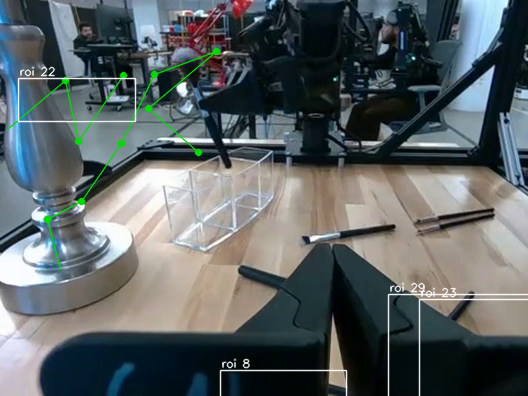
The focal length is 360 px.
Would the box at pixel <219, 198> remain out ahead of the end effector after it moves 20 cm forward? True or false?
true

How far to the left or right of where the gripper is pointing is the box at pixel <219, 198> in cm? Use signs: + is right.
-13.7

